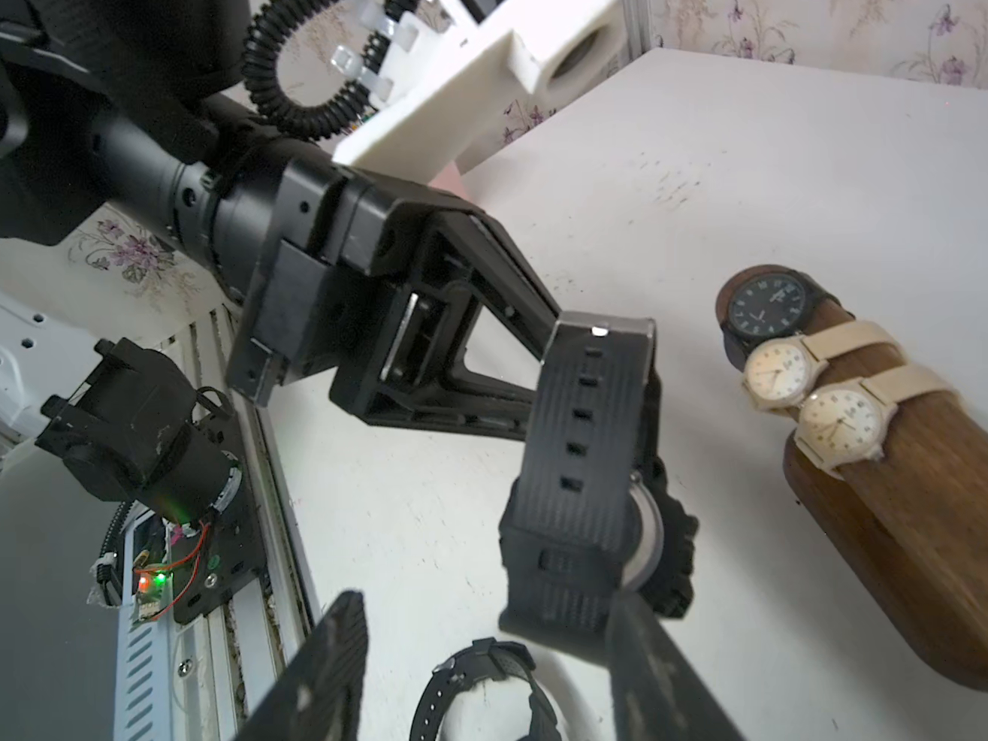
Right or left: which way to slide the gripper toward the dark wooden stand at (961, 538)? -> Right, judging by the image.
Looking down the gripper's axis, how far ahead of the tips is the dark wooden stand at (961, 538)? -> 0.076m more.
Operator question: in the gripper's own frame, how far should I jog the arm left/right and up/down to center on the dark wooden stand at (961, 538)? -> Move 0.181m right and 0.062m down.
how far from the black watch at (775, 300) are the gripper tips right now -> About 0.247m.
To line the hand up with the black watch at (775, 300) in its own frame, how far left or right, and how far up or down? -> Move the gripper 0.158m right and 0.020m down.
